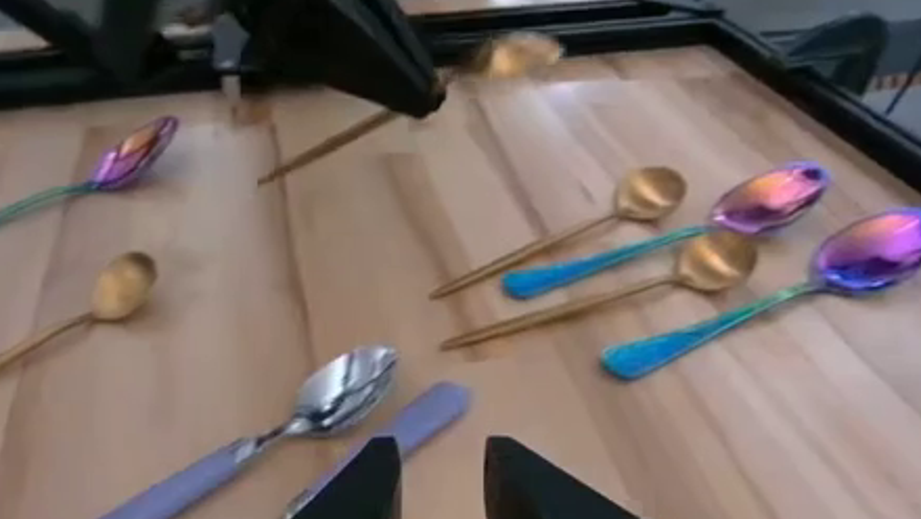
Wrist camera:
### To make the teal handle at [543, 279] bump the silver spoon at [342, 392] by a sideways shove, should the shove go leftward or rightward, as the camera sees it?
Leftward.

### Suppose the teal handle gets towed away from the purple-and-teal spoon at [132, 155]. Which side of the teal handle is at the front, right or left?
Right.

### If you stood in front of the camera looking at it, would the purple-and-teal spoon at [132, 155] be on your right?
Yes.

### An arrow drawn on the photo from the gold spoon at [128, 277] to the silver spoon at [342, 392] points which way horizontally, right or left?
Right.

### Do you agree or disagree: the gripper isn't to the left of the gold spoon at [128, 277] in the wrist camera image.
Agree.

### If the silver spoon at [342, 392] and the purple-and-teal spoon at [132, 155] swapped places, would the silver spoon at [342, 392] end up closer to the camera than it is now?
No.

